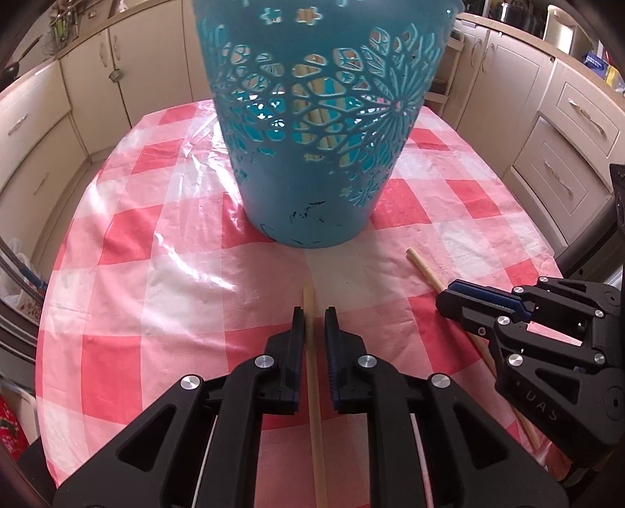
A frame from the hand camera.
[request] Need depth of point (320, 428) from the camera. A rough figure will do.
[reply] It's 95 mm away.
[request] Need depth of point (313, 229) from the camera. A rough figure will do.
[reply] It's 140 mm away.
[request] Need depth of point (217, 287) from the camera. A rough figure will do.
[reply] It's 136 mm away.
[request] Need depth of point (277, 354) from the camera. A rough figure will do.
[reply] It's 87 mm away.
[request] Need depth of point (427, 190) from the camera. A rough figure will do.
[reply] It's 203 mm away.
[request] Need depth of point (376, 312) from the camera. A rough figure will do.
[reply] It's 133 mm away.
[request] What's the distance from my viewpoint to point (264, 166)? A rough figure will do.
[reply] 105 mm from the camera.
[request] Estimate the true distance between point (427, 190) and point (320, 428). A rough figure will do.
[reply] roughly 210 mm
